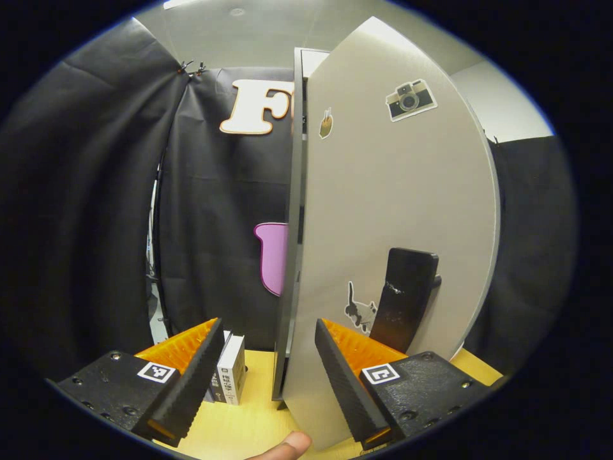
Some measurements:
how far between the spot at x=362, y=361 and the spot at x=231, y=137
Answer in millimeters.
731 mm
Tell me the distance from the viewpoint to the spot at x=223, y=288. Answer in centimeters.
64.0 cm
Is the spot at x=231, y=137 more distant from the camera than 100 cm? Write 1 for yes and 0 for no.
0
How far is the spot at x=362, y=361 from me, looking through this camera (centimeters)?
8.4 cm
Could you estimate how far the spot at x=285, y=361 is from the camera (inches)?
12.5 in
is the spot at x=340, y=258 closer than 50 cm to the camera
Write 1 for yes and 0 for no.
1
